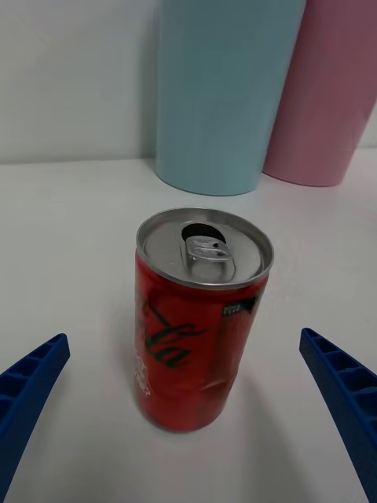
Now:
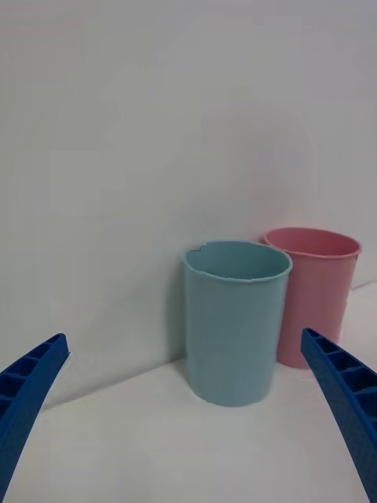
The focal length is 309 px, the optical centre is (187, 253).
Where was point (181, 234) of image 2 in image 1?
out of view
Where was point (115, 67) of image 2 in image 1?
out of view
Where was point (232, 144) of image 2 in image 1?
out of view
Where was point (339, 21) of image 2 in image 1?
out of view
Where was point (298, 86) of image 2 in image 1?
out of view
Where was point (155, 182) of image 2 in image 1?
out of view
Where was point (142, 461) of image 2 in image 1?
[81, 210]
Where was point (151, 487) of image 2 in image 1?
[83, 227]
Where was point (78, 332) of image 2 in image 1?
[23, 61]
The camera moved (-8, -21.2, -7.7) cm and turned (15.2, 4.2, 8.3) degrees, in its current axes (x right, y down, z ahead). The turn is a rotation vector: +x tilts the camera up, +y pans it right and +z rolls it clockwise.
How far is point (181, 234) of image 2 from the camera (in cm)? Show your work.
Same point in image 1: out of view, so can't triangulate
Estimated depth ≈ 49.6 cm
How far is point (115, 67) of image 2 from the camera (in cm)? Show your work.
Same point in image 1: out of view, so can't triangulate
Estimated depth ≈ 37.7 cm
